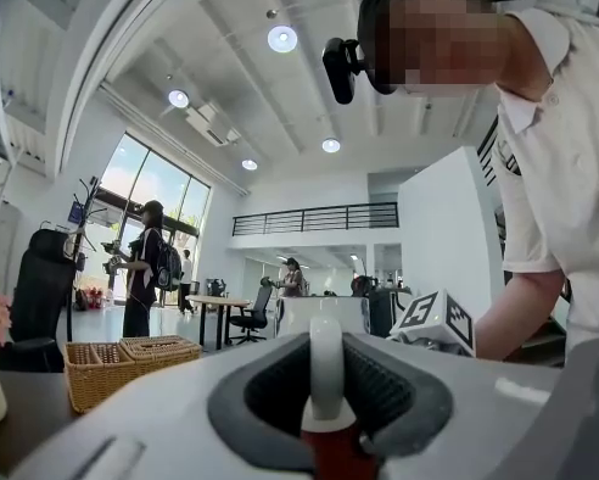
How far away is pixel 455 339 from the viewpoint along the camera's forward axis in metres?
0.14

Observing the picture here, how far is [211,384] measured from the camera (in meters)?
0.06

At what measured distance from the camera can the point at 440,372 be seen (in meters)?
0.05

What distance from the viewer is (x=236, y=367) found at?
0.224 feet

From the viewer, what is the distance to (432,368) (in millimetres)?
51

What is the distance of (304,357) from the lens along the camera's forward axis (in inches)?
3.52

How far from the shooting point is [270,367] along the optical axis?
7.0 centimetres
